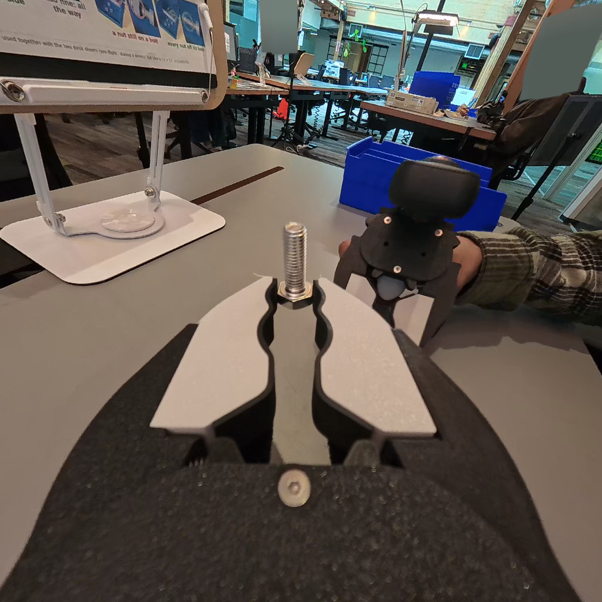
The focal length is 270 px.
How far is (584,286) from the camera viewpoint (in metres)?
0.303

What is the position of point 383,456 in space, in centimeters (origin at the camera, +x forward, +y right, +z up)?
(6.4, 1.9, -3.7)

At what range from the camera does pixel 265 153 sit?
0.765 meters

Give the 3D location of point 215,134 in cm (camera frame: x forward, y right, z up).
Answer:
(289.5, -92.5, 178.0)

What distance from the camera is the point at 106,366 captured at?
0.697 ft

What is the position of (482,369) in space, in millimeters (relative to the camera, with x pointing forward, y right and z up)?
(281, 186, -70)

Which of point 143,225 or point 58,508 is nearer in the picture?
point 58,508

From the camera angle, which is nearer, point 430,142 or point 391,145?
point 391,145

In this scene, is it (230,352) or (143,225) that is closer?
(230,352)

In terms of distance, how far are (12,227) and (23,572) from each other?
1.394ft

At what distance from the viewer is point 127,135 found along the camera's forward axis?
10.232ft

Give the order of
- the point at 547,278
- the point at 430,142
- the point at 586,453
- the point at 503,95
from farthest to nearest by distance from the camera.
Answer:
the point at 503,95 → the point at 430,142 → the point at 547,278 → the point at 586,453

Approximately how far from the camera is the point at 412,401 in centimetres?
7.1

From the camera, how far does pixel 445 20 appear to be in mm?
1976

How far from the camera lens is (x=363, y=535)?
4.4cm

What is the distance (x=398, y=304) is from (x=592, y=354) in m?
0.434

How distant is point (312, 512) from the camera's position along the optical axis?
47 millimetres

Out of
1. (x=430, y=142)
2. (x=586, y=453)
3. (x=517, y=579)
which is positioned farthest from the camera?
(x=430, y=142)

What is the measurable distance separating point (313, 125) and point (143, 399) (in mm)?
5179

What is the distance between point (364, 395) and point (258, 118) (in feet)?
12.204

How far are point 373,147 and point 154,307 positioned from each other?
24.78 inches

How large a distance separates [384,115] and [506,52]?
445.8 cm

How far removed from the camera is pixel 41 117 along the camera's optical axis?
835 millimetres
